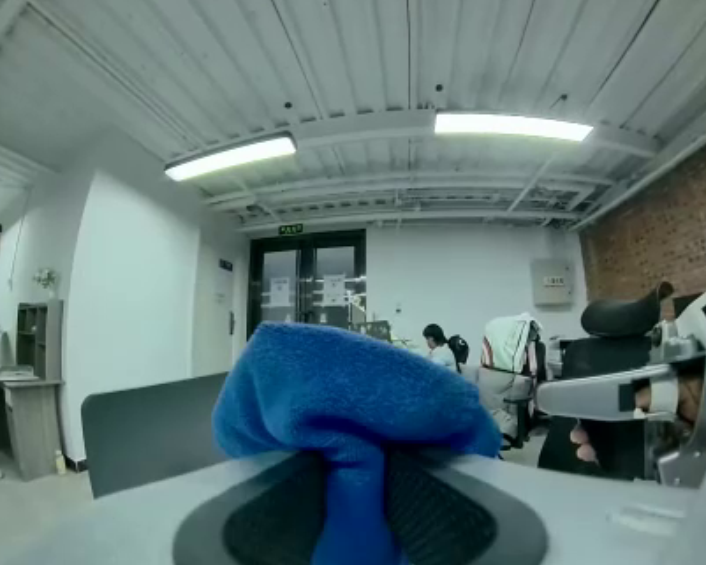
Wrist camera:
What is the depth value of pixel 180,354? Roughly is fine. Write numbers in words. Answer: Eight feet
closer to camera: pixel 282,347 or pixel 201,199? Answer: Pixel 282,347
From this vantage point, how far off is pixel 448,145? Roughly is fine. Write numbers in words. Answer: Eight feet
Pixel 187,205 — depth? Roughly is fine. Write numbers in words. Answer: Nine feet
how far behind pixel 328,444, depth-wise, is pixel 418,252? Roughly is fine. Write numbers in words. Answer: Twelve feet
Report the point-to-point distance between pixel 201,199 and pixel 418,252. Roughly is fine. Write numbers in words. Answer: Ten feet
